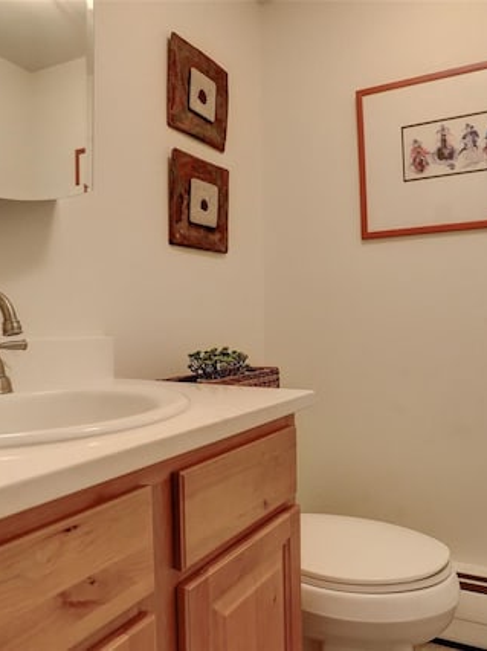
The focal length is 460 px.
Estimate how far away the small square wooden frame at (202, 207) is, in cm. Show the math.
Opposite edges: (199, 158), (197, 250)
Actual size ≈ 27.1 cm
Size in the image = √((199 - 197)² + (250 - 158)²) = 92 px
Distance from the camera = focal length · actual size / size in the image = 460 · 27.1 / 92 = 135.5 cm
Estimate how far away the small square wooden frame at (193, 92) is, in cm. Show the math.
Opposite edges: (173, 32), (223, 152)
Actual size ≈ 38.6 cm
Size in the image = √((223 - 173)² + (152 - 32)²) = 130 px
Distance from the camera = focal length · actual size / size in the image = 460 · 38.6 / 130 = 136.6 cm
